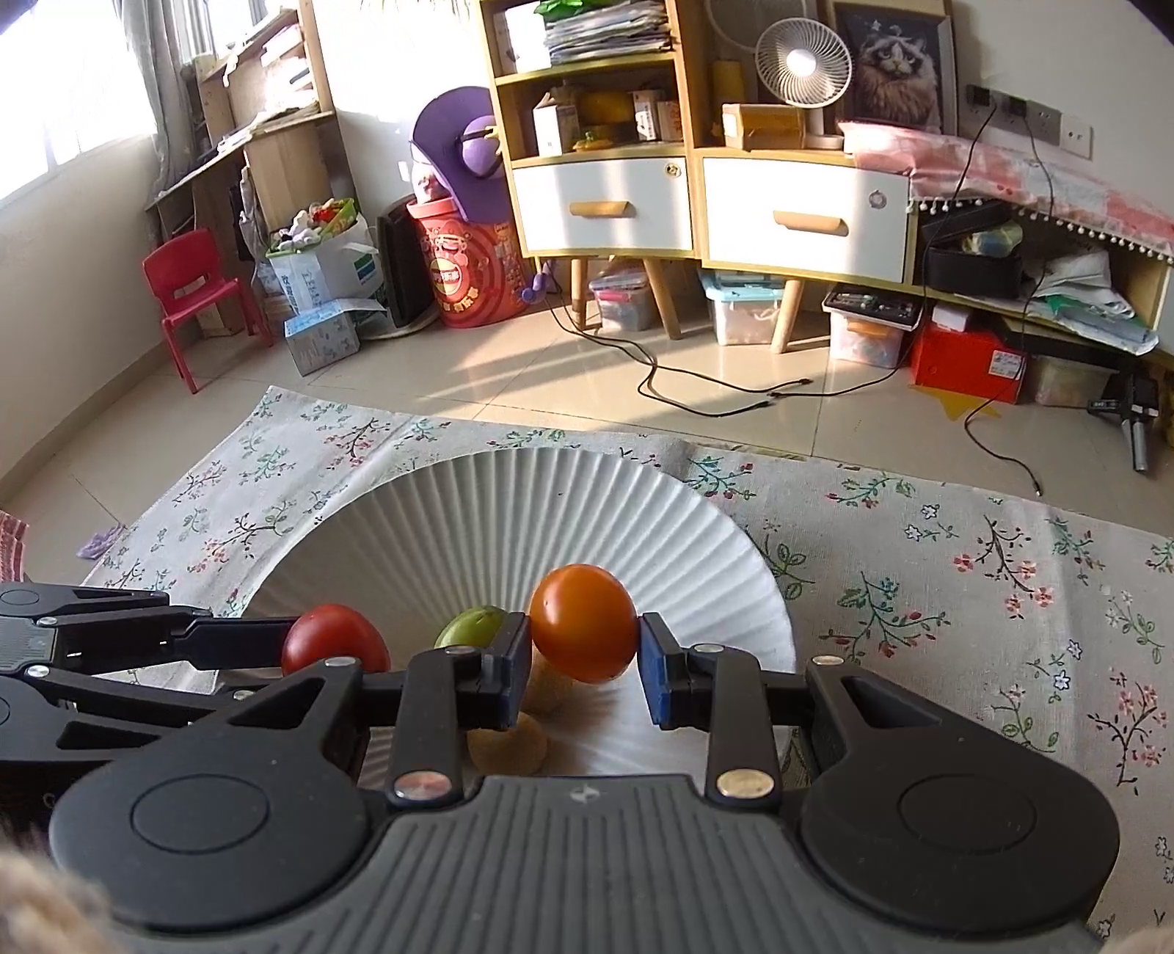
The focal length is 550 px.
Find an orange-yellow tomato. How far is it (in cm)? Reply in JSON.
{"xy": [585, 627], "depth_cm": 13.6}
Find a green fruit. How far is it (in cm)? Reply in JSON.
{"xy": [478, 624], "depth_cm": 18.6}
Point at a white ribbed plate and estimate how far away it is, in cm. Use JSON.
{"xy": [454, 534], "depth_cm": 23.0}
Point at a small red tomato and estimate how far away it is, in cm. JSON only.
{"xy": [328, 630], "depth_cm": 15.8}
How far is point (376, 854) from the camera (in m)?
0.04
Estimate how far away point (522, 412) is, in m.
0.96
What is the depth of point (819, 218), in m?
0.75
